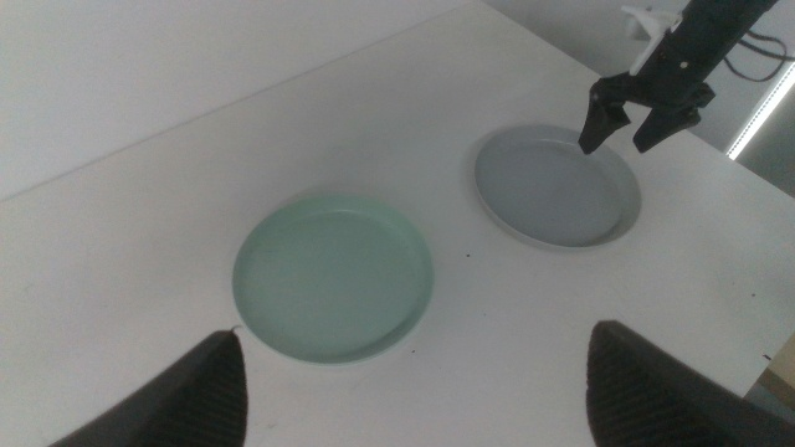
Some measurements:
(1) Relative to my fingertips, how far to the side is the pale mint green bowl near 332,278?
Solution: 6.8 centimeters to the left
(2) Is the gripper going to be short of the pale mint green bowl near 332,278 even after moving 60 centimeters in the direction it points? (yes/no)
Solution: no
